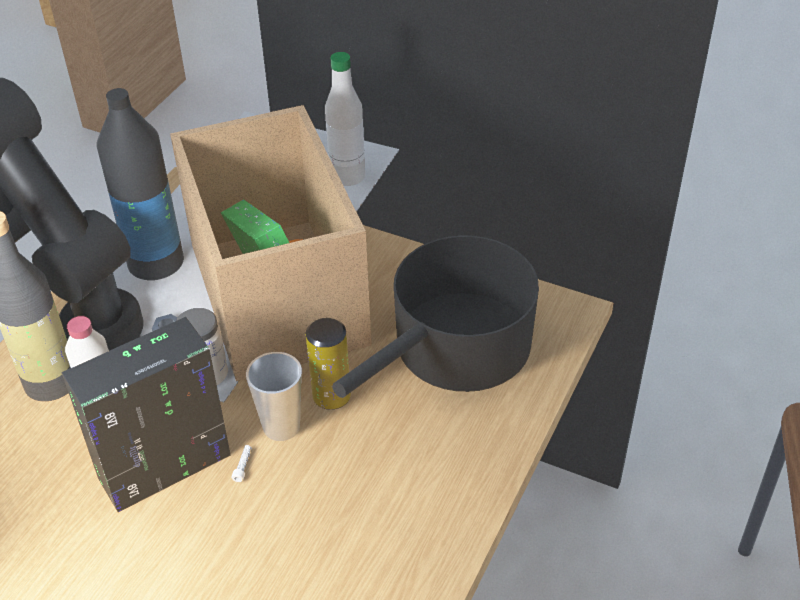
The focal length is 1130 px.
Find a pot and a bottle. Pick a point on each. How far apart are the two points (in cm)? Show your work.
Pot: pixel (459, 304), depth ≈ 168.6 cm
Bottle: pixel (345, 123), depth ≈ 179.9 cm
Offset across the image ≈ 33.7 cm
Depth offset = 179.9 − 168.6 = 11.3 cm
Total distance = √(offset across the image² + depth offset²) = √(33.7² + 11.3²) = 35.5 cm
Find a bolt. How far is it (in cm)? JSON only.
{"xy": [242, 465], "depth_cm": 147.3}
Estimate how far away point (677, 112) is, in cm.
180.3
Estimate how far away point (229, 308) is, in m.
1.49
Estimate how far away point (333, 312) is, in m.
1.56
